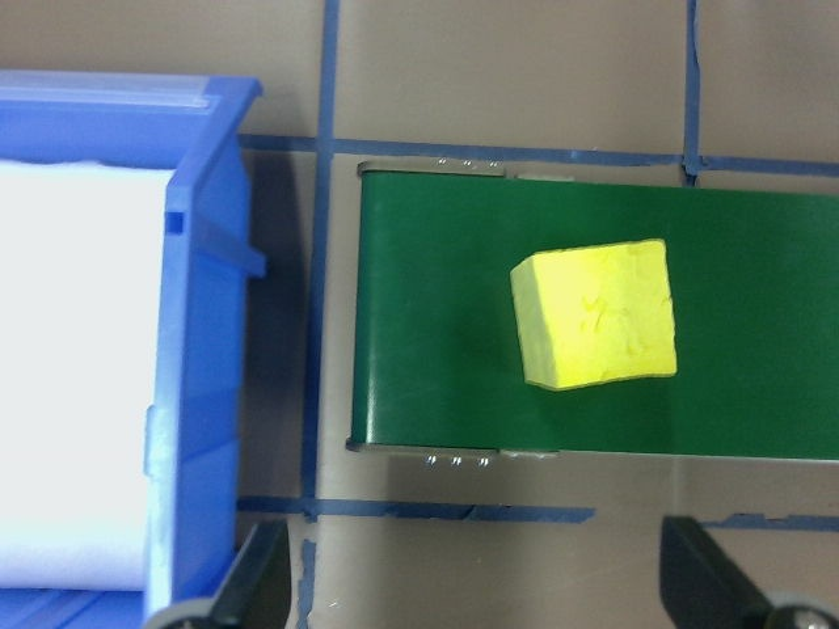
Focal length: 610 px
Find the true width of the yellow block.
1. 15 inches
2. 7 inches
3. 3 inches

3

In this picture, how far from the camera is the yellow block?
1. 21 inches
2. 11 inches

2

